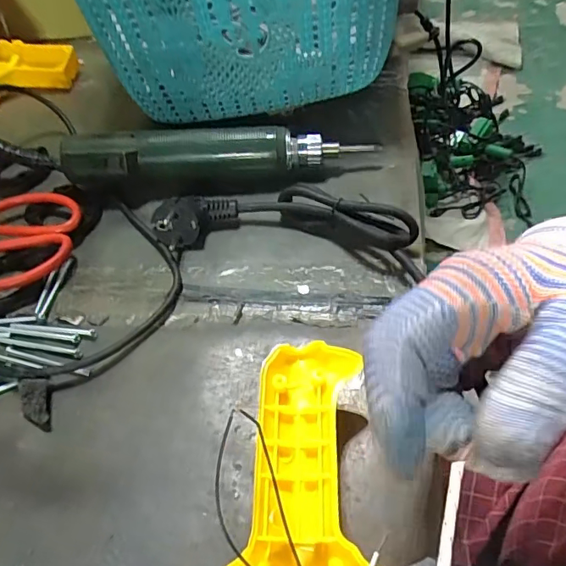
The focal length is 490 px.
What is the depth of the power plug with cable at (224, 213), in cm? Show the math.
Opposite edges: (153, 213), (417, 238)
Real span parallel to the image plane ≈ 19.0 cm
Span in the image = sqrt((417 - 153)^2 + (238 - 213)^2) = 265 px
Distance = focal length * real span / span in the image = 490 * 19.0 / 265 = 35.1 cm
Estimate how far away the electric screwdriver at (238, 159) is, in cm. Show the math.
Opposite edges: (58, 157), (379, 148)
Real span parallel to the image plane ≈ 25.8 cm
Span in the image = sqrt((379 - 58)^2 + (157 - 148)^2) = 321 px
Distance = focal length * real span / span in the image = 490 * 25.8 / 321 = 39.4 cm
